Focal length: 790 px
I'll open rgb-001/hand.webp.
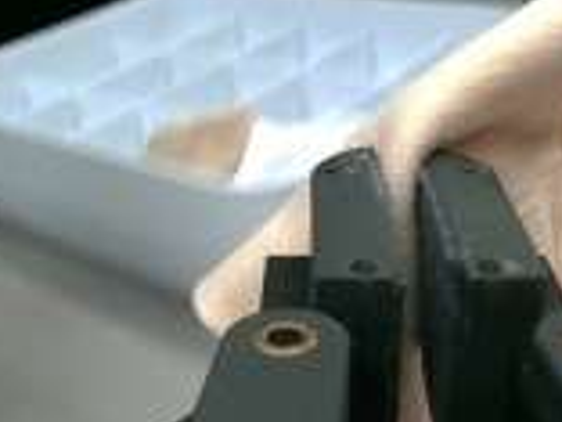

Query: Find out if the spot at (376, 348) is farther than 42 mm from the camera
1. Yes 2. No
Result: 1
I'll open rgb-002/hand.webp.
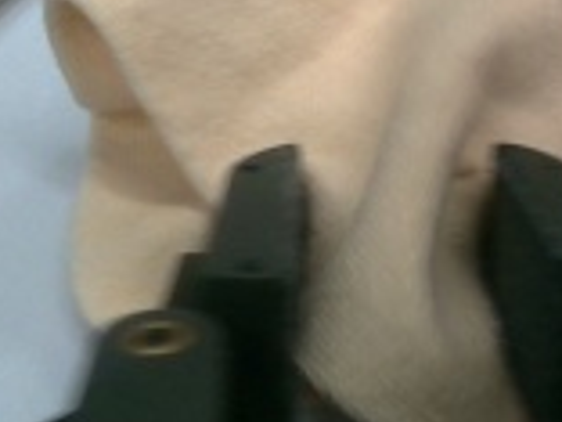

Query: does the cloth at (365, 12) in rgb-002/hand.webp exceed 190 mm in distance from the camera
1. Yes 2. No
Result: 2
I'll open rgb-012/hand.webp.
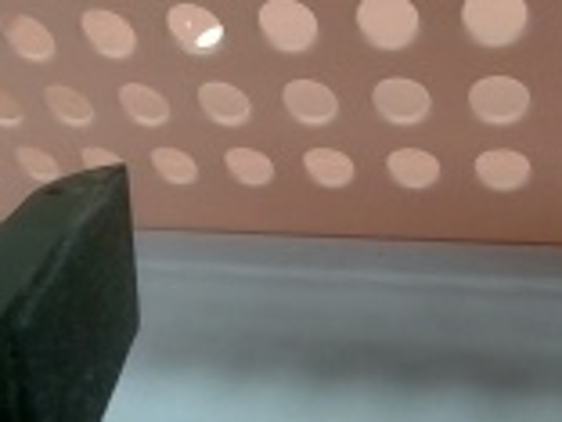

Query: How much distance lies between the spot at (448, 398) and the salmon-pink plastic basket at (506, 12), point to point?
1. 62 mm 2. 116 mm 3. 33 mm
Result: 1
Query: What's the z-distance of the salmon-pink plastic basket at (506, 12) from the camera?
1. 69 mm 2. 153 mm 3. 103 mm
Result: 3
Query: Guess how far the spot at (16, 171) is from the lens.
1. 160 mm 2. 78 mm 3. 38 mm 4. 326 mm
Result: 1
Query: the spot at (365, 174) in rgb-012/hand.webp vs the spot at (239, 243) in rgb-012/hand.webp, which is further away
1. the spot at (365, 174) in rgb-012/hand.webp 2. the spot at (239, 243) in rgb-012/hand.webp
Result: 2
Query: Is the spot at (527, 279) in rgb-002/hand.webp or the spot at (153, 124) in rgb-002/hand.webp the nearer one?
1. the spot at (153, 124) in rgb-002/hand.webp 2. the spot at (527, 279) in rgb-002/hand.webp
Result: 2
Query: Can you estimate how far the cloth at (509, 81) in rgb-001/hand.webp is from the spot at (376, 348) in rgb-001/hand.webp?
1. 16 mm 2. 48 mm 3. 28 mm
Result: 2
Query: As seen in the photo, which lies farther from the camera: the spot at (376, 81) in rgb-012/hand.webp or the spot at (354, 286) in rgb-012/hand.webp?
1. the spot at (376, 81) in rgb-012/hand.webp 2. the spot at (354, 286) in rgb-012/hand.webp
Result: 2
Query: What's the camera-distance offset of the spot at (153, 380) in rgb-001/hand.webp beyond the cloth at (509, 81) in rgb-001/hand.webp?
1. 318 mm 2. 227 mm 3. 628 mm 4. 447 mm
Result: 2
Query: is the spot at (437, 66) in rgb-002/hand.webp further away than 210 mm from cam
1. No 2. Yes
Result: 1
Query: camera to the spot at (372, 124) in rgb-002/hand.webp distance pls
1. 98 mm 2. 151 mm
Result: 1
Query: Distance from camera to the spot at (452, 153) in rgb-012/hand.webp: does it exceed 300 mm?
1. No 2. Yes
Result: 1
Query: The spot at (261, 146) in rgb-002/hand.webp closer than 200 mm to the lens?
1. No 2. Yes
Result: 2
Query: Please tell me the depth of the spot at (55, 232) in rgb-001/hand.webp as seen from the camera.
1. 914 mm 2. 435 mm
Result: 2
